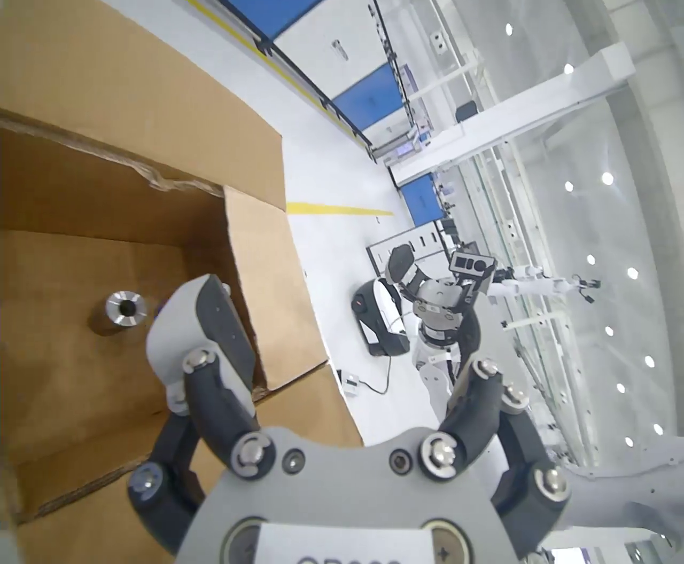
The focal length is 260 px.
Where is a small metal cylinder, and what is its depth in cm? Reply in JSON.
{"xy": [118, 312], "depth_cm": 24.8}
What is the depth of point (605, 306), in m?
7.237
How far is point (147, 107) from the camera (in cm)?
21.0
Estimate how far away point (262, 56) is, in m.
2.277
